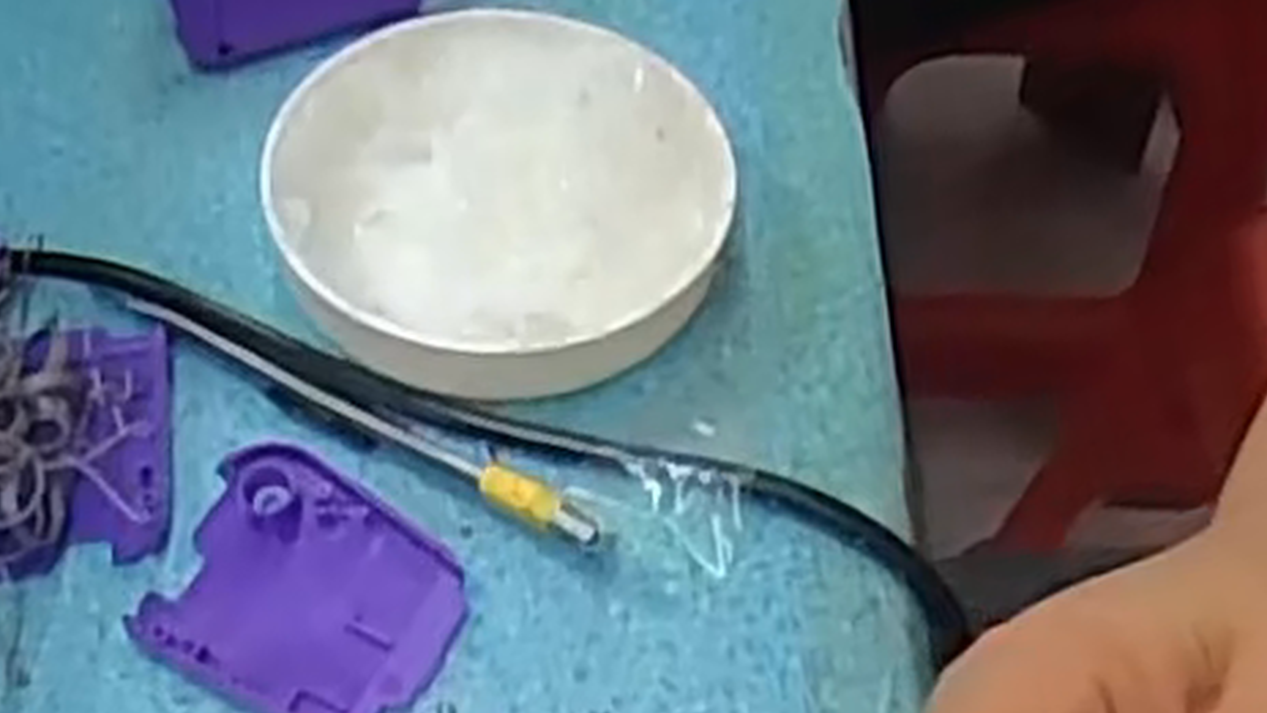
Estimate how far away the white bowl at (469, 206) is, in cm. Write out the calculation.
Opposite edges: (259, 206), (738, 206)
Physical size ≈ 11.3 cm
Size in the image = 738 - 259 = 479 px
Focal length ≈ 1690 px
Depth = focal length * physical size / size in the image = 1690 * 11.3 / 479 = 39.9 cm
